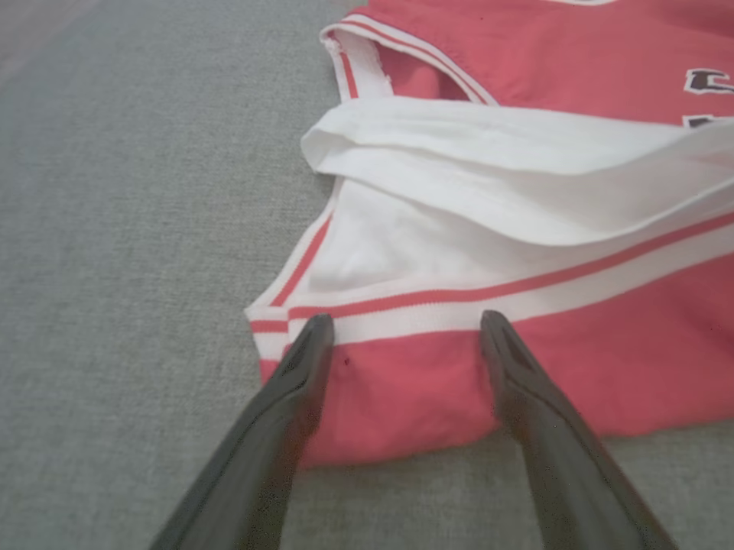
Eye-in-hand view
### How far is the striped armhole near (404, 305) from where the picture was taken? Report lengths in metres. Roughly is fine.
approx. 0.11 metres

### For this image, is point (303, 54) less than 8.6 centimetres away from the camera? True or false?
false

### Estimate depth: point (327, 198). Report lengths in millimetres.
approx. 138 millimetres

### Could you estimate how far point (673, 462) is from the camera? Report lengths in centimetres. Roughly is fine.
approx. 9 centimetres

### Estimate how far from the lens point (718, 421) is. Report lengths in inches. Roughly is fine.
approx. 4 inches

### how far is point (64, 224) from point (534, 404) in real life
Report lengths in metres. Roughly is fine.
approx. 0.17 metres

